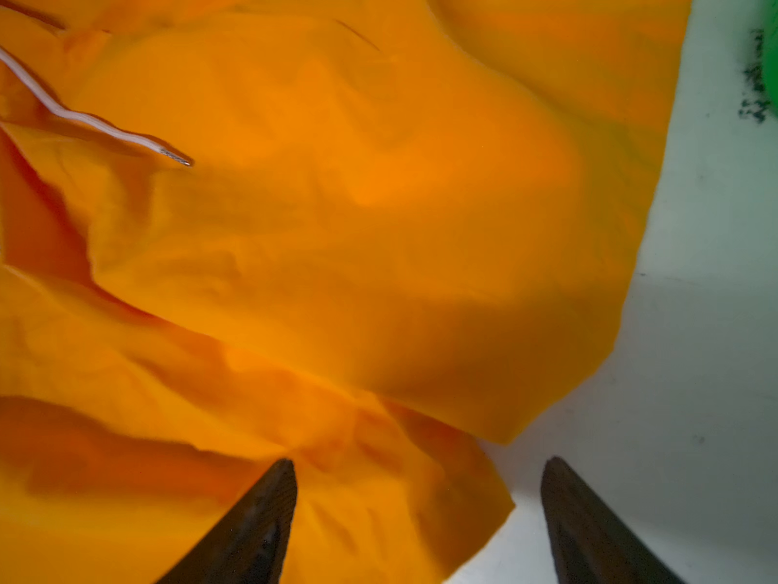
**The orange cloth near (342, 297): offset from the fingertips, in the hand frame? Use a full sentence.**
The end effector reaches the orange cloth near (342, 297) with its fingertips after moving 3.2 centimetres left, 2.0 centimetres up and 6.3 centimetres forward.

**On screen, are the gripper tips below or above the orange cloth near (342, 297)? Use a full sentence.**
In the image, the gripper tips are below the orange cloth near (342, 297).

